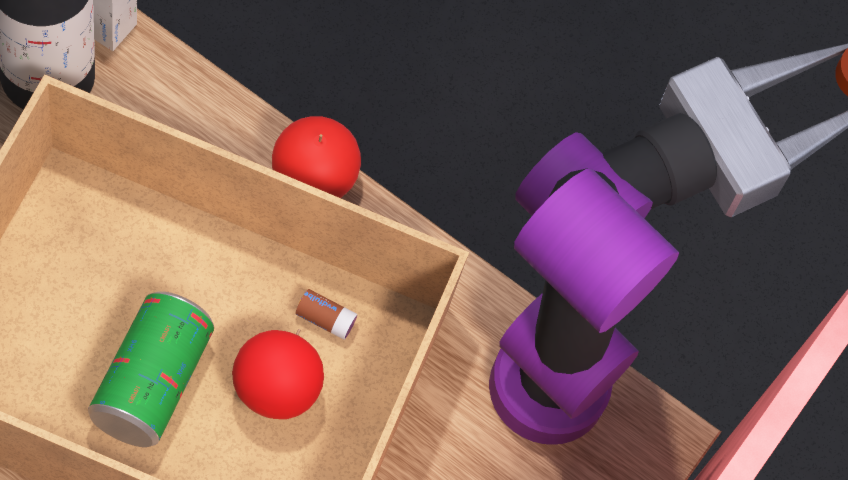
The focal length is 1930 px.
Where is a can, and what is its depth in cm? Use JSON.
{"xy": [151, 369], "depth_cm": 163.0}
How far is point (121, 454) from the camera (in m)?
1.663
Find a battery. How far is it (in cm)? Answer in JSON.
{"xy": [326, 314], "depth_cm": 171.9}
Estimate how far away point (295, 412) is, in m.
1.655
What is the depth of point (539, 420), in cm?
169.5
